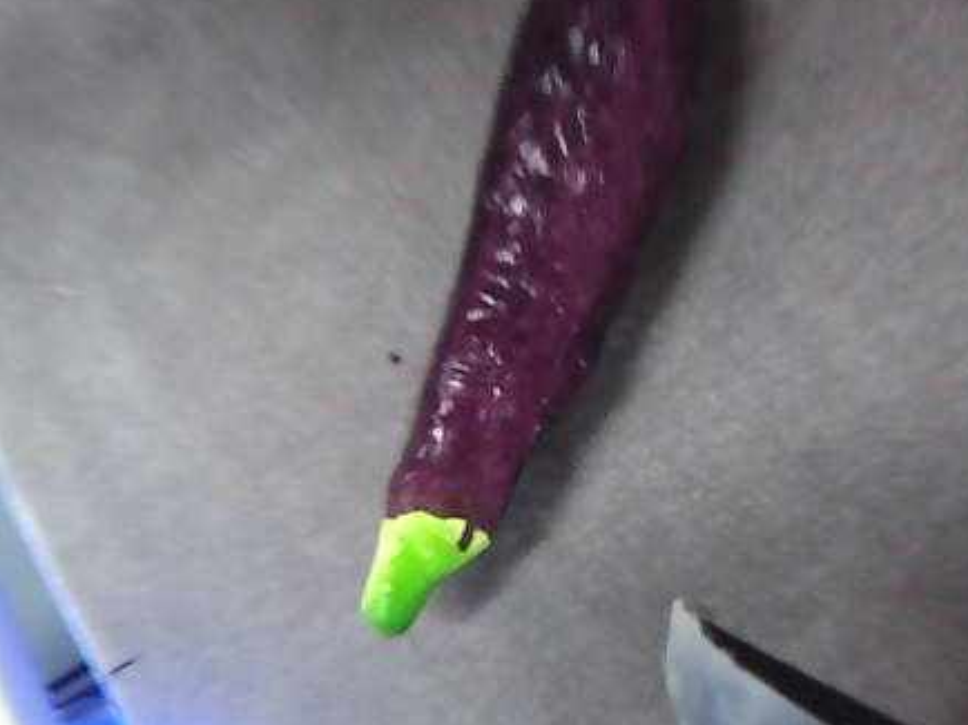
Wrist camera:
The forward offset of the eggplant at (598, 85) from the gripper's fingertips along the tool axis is 0.114 metres.
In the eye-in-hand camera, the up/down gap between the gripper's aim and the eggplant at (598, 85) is 0.066 metres up.
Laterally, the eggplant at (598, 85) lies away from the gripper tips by 0.057 metres to the right.
